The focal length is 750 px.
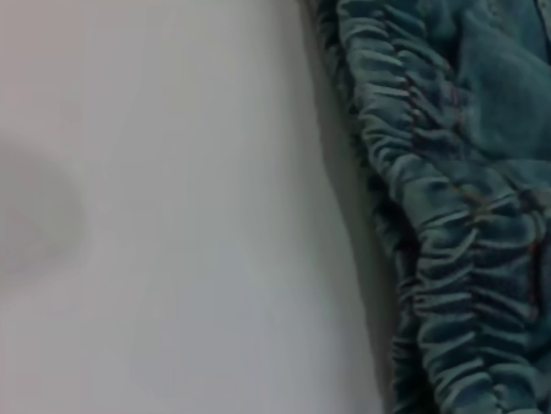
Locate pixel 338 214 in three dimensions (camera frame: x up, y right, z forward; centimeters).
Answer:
(-0.2, 2.0, 23.3)

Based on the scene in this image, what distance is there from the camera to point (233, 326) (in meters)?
0.197

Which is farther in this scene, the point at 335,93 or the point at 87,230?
the point at 335,93

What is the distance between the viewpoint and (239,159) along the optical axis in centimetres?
21.9

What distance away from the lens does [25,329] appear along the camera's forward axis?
0.549ft

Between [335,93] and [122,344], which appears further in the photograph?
[335,93]

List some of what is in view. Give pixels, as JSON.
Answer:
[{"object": "ruffled elastic band", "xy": [454, 296]}]

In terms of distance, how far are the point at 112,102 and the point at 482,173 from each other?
0.113 metres

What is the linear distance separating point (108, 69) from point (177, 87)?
0.020m

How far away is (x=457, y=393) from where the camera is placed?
202mm

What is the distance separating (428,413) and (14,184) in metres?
0.127

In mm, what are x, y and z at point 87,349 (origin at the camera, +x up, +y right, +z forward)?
(-33, -43, 174)

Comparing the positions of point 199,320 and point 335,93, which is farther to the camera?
point 335,93

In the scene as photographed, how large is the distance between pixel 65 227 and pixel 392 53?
123 millimetres

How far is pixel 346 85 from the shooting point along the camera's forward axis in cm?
24.5

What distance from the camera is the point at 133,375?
177 mm

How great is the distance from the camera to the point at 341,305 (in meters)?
0.220

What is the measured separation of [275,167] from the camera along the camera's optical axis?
8.85 inches
